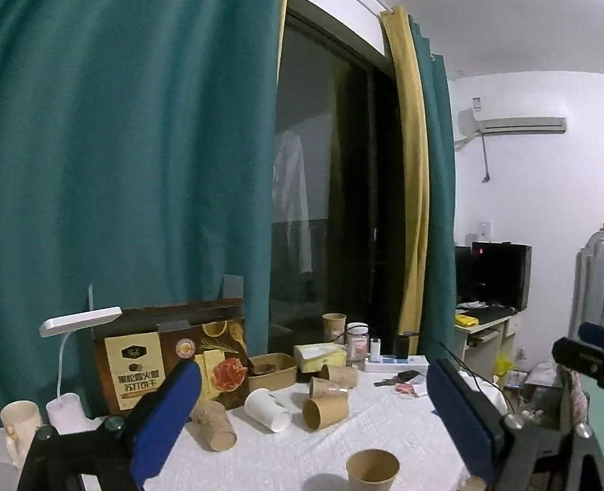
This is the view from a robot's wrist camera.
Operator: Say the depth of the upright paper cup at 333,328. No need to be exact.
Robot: Approx. 86 centimeters.
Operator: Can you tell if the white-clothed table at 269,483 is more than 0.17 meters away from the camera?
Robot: Yes.
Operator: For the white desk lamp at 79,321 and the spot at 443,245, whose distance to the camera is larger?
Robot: The spot at 443,245.
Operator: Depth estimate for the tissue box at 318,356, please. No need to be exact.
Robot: Approx. 71 centimeters.
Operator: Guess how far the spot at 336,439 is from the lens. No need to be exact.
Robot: Approx. 46 centimeters.
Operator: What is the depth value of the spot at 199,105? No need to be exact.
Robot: Approx. 65 centimeters.
